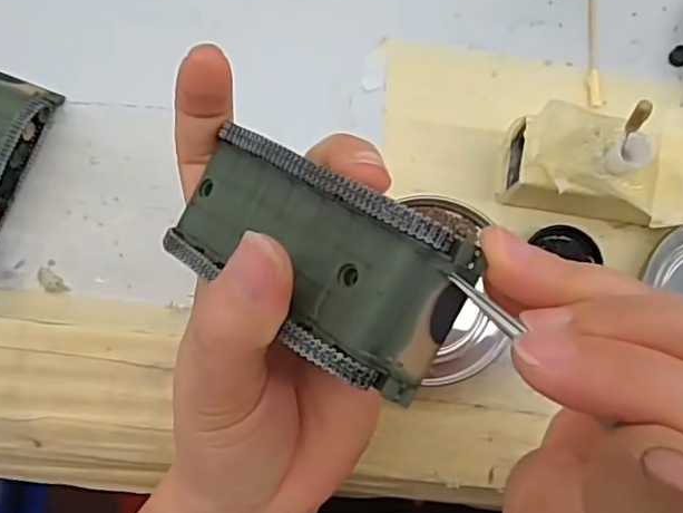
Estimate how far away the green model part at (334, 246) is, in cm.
17.3
